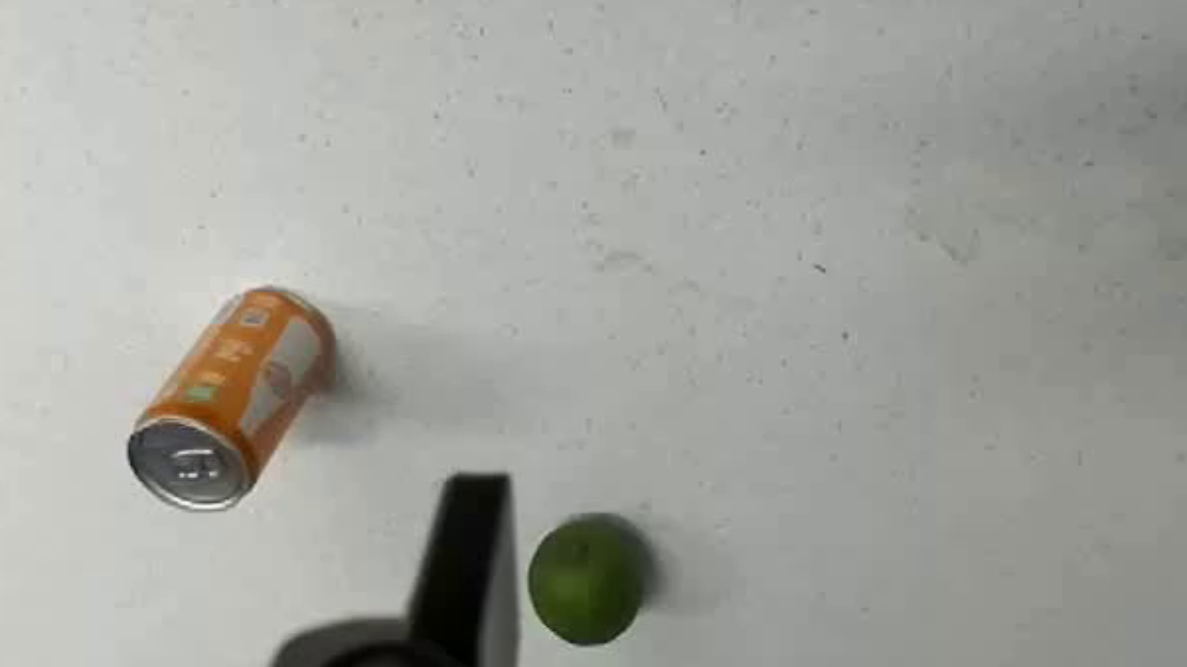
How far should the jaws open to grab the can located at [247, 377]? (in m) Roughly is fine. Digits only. 0.05
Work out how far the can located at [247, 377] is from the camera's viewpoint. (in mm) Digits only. 631
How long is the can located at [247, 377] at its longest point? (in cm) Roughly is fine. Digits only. 11
